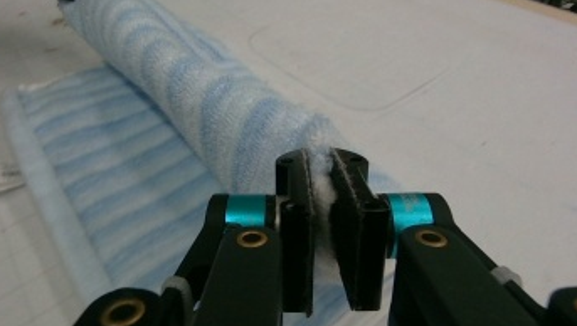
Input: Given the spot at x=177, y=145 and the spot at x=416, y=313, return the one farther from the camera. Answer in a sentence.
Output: Comparing the spot at x=416, y=313 and the spot at x=177, y=145, the more distant object is the spot at x=177, y=145.
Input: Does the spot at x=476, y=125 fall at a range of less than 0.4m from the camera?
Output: Yep
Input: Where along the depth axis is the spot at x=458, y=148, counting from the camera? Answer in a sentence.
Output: The depth at the spot at x=458, y=148 is 0.215m.
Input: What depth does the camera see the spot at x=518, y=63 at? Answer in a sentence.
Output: The depth at the spot at x=518, y=63 is 0.277m.
